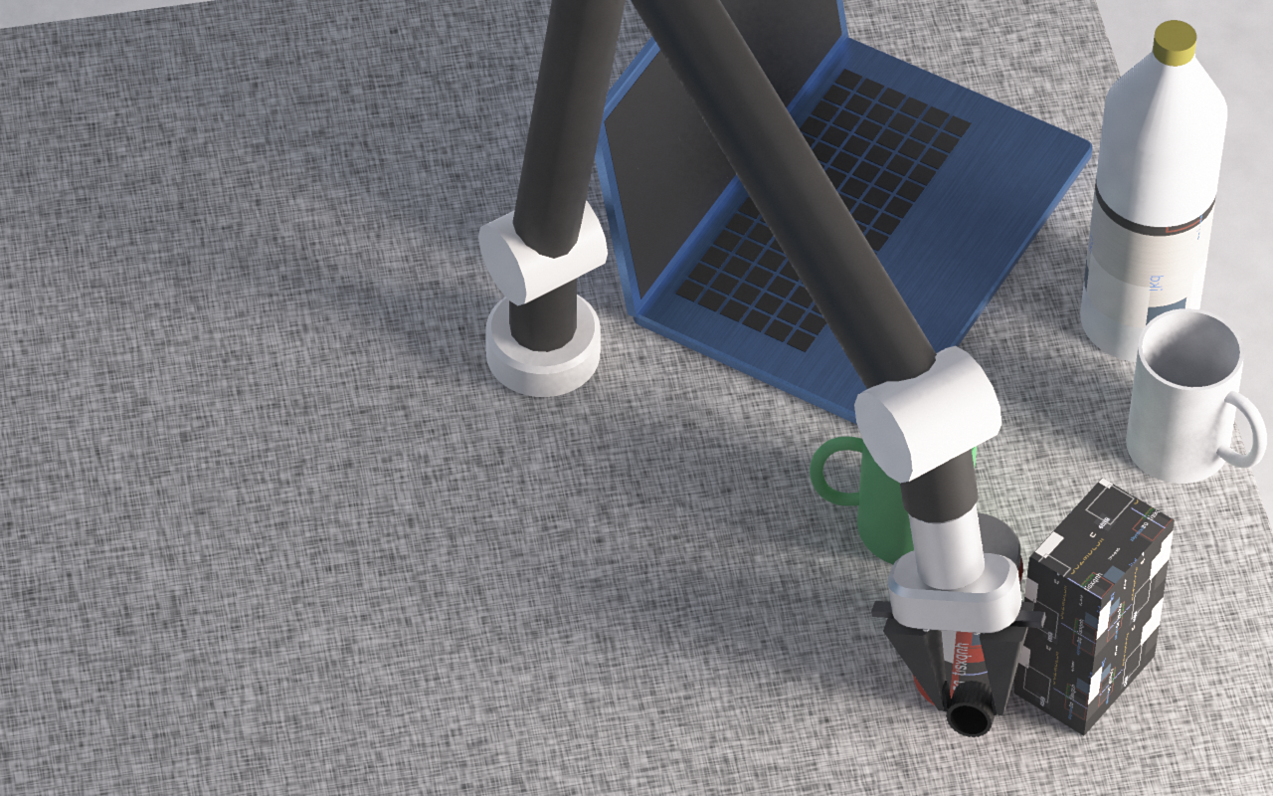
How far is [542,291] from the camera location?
13.007ft

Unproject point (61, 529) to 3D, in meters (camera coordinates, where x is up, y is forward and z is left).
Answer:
(-0.095, 3.974, 0.417)

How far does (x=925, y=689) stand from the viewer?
3665mm

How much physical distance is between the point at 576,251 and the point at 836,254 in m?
0.470

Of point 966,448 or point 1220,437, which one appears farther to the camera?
point 1220,437

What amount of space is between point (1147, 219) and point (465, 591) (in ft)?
1.835

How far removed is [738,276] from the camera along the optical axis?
4.115m

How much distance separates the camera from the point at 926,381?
3.501 metres

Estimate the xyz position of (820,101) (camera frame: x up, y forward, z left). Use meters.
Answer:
(0.228, 4.225, -0.142)

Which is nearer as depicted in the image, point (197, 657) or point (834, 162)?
point (197, 657)

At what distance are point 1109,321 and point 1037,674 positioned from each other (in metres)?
0.331

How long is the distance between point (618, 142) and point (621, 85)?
44 mm

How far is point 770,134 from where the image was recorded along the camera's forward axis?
3.539 meters

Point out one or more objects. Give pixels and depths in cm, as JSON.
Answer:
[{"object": "cap", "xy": [971, 709], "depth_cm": 368.9}, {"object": "bottle", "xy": [1153, 193], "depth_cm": 393.5}]

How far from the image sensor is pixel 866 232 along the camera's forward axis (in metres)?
4.144

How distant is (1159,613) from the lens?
3.870m

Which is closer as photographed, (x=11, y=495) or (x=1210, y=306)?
(x=11, y=495)

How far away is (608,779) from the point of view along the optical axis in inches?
151.27
